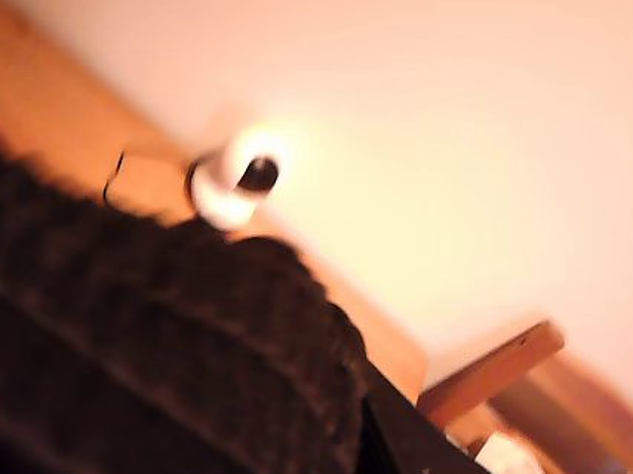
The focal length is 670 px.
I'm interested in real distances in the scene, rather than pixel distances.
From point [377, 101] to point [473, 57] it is 11.5 centimetres.
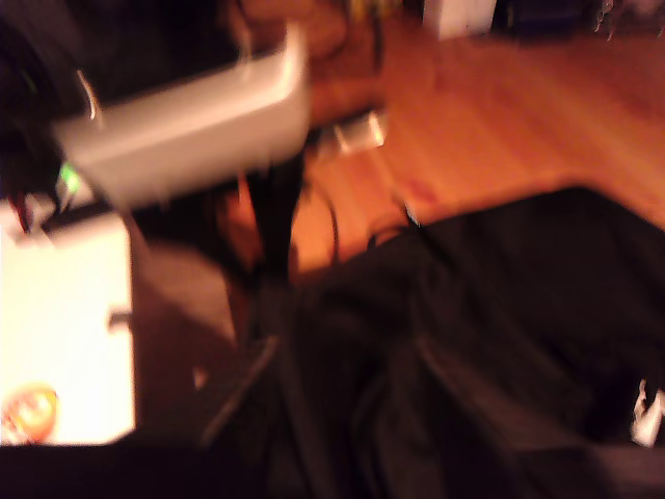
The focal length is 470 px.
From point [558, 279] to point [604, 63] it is 46.6 centimetres.
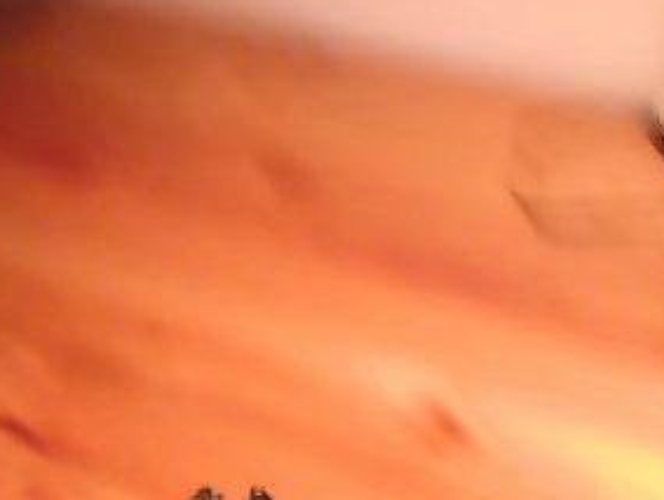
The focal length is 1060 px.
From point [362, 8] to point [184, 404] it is 38.8 centimetres.
